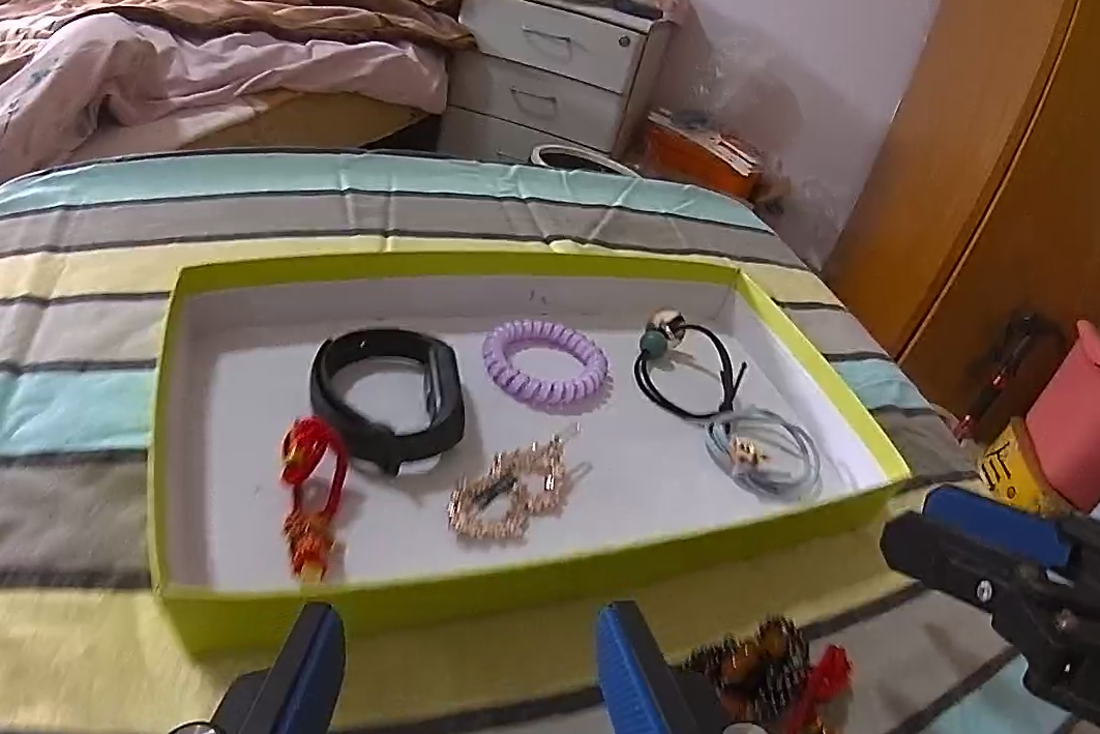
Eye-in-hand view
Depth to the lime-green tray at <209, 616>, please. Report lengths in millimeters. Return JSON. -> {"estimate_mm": 143}
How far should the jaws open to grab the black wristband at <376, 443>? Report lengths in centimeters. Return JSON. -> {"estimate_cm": 5.1}
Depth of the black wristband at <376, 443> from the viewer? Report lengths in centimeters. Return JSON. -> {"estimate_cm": 20.3}
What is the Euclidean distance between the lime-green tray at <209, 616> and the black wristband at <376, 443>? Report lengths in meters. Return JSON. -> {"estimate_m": 0.081}
